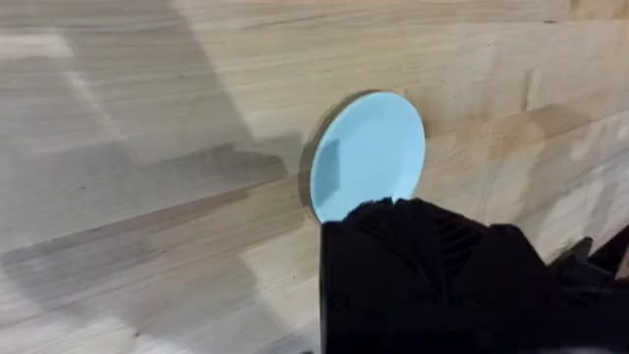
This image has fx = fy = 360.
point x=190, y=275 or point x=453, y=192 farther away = point x=453, y=192
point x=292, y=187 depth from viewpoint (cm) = 24
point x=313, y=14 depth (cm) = 21
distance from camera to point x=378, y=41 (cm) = 25
